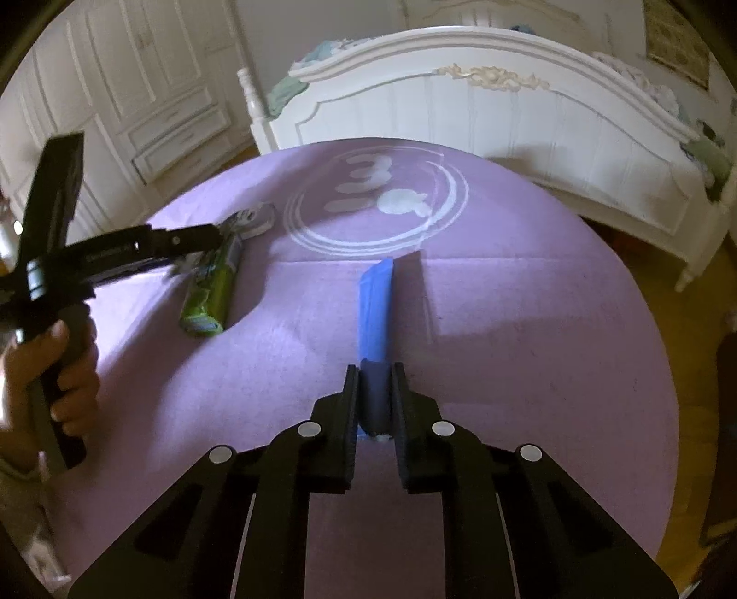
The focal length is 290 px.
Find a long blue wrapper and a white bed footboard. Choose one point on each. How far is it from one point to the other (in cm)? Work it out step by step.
Long blue wrapper: pixel (374, 294), depth: about 15.3 cm
White bed footboard: pixel (525, 102), depth: about 57.3 cm
Offset in the image plane: about 73.2 cm
Depth offset = 57.3 - 15.3 = 42.0 cm
Total distance = sqrt(offset in the image plane^2 + depth offset^2) = sqrt(73.2^2 + 42.0^2) = 84.4 cm
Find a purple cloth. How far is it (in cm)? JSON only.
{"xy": [530, 335], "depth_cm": 13.2}
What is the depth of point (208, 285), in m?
0.169
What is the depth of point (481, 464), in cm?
6.1
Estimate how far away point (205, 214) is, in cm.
26.9
